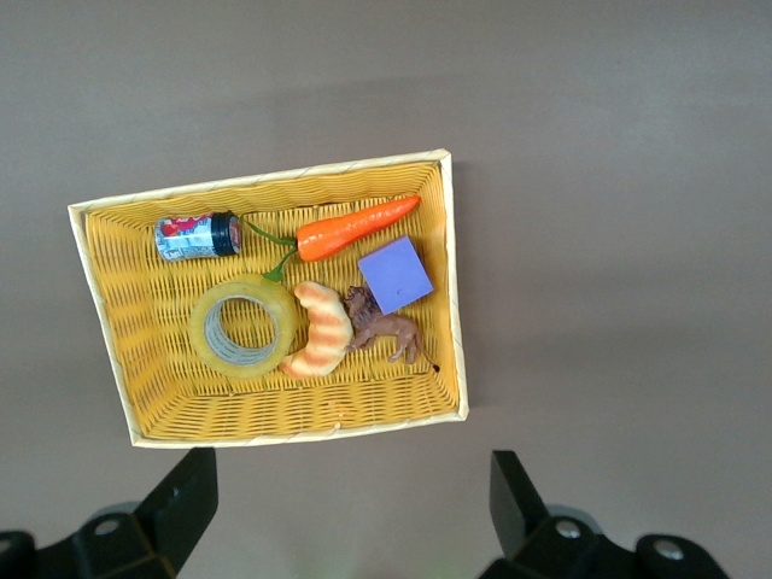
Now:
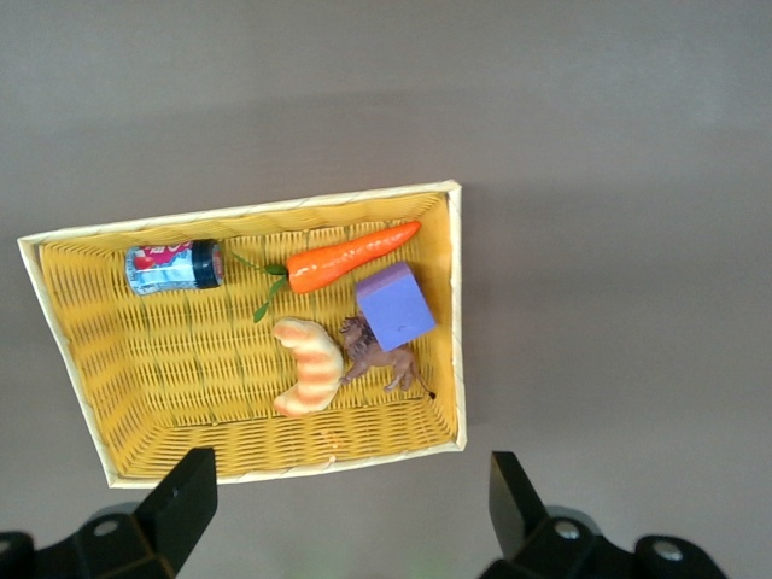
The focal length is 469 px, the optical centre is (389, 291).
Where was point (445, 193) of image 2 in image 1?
[438, 162]
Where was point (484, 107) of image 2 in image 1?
[476, 91]
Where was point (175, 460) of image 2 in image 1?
[192, 425]
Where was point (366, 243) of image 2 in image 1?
[368, 214]
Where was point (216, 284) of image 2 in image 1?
[233, 252]
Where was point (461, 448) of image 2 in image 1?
[463, 417]
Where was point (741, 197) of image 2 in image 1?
[742, 171]
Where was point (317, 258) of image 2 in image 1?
[324, 228]
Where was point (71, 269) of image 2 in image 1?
[111, 238]
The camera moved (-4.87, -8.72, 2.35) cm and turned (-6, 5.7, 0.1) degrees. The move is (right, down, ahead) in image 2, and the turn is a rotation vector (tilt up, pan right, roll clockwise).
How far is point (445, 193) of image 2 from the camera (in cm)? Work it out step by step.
Same point in image 1: (438, 162)
Lens distortion: small
Corrected for the turn = (438, 162) rotated by (6, -5.7, -0.1) degrees = (392, 108)
Disparity in y = 108 - 193 = -85 px
Pixels from centre = 108 - 291 = -183 px
Depth = (focal length * move down - pixels from centre * move ahead) / disparity = (469 * (-8.72) - (-183) * 2.35) / (-85) = (-4089.68 - (-430.05)) / (-85) = -3659.63 / (-85) = 43.1 cm
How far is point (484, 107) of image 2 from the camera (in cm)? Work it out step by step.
Same point in image 1: (476, 91)
Lens distortion: small
Corrected for the turn = (476, 91) rotated by (6, -5.7, -0.1) degrees = (431, 33)
Disparity in y = 33 - 107 = -74 px
Pixels from centre = 33 - 291 = -258 px
Depth = (focal length * move down - pixels from centre * move ahead) / disparity = (469 * (-8.72) - (-258) * 2.35) / (-74) = (-4089.68 - (-606.3)) / (-74) = -3483.38 / (-74) = 47.1 cm
